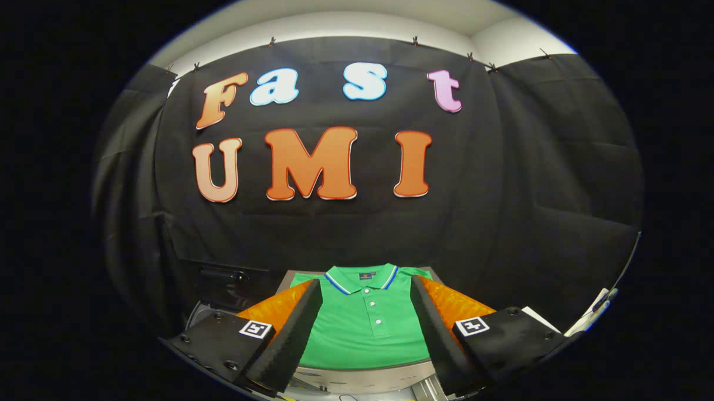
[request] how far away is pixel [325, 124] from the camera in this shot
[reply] 709 mm.
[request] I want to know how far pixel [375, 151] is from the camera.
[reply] 755 mm.
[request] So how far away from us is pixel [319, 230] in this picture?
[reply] 796 mm.
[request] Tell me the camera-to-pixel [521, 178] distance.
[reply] 721 mm.
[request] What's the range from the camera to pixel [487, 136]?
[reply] 796 mm.
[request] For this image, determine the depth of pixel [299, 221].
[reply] 778 mm.
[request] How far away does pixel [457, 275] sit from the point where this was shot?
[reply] 934 mm.
